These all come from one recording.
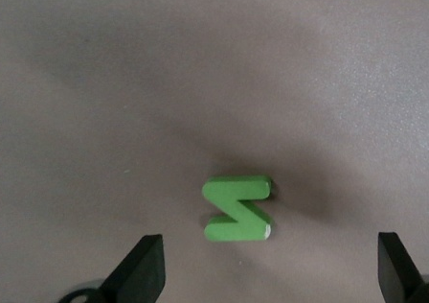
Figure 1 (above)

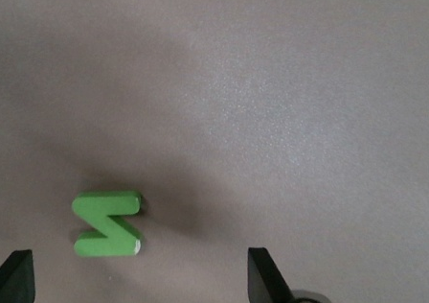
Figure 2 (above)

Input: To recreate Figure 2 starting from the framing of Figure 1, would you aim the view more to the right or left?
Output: right
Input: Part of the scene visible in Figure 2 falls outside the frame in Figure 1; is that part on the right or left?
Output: right
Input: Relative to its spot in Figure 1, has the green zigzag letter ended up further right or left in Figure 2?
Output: left
